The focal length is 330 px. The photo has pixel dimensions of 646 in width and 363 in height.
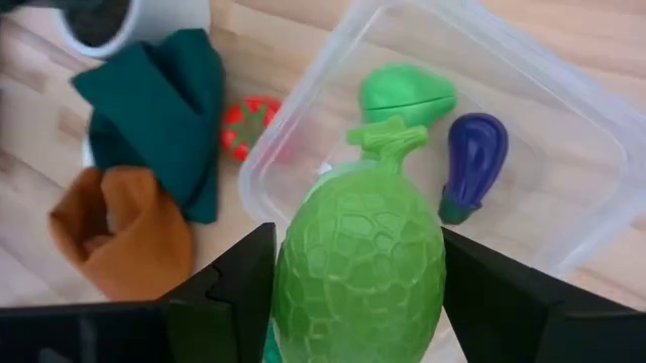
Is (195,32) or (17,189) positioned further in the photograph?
(17,189)

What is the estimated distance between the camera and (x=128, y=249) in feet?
0.862

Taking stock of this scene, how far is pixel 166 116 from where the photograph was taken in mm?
238

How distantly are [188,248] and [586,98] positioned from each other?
0.334 meters

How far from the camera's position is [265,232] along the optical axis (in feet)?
0.324

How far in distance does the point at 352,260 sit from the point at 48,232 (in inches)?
19.55

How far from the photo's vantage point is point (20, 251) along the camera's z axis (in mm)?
446

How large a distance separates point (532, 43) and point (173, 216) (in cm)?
31.1

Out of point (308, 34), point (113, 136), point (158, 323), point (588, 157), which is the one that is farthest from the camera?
point (113, 136)

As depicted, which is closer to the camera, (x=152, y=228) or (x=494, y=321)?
(x=494, y=321)

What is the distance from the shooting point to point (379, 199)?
0.086 m

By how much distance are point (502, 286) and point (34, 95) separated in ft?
1.751

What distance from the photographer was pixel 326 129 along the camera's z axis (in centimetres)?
27.0

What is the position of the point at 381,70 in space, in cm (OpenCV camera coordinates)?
(3.6, -7.2, 20.3)

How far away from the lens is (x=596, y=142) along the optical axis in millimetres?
206

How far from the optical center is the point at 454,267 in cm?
9.2

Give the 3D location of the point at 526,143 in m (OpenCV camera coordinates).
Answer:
(0.138, -0.028, 0.220)
